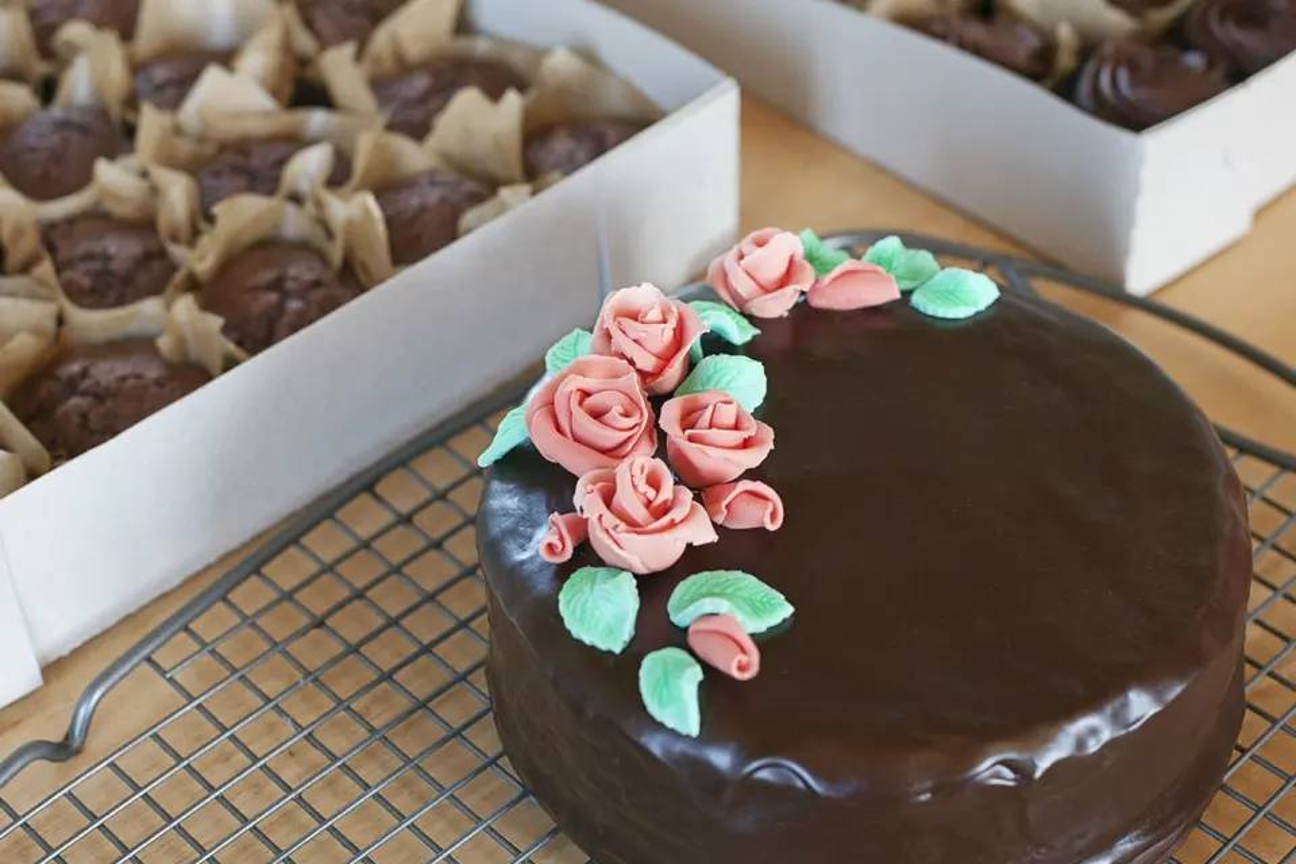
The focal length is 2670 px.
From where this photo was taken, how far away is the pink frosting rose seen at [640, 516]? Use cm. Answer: The depth is 74.3 cm.
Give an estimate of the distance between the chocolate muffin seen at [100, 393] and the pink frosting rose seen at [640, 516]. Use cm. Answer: Estimated: 22.7 cm.
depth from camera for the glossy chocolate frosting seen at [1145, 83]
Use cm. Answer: Depth: 97.0 cm.
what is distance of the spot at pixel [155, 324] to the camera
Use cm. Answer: I'd estimate 90.8 cm.
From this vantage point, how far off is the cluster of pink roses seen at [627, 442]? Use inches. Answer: Maybe 30.2 in.
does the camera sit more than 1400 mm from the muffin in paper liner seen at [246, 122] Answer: no
